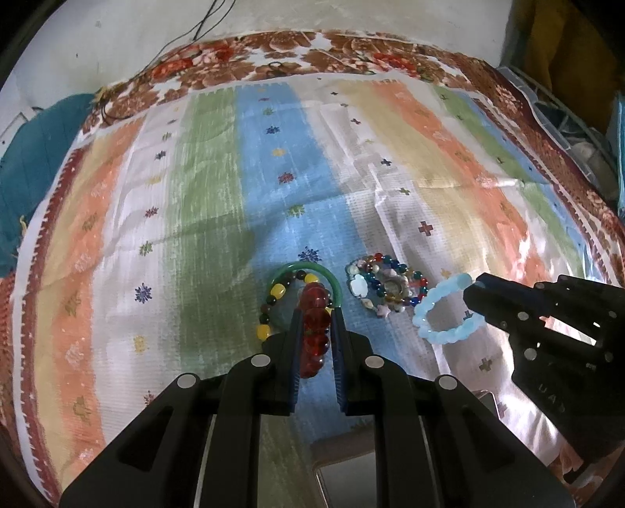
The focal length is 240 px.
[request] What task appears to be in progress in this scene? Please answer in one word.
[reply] Grasping
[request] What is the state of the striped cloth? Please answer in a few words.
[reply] Spread out, slightly wrinkled
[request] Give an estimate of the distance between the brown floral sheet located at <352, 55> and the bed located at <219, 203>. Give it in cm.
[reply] 62.1
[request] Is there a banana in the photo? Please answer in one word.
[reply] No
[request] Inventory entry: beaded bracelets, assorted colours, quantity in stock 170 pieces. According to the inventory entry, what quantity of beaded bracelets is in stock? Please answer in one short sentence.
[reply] The quantity in stock is 170 pieces.
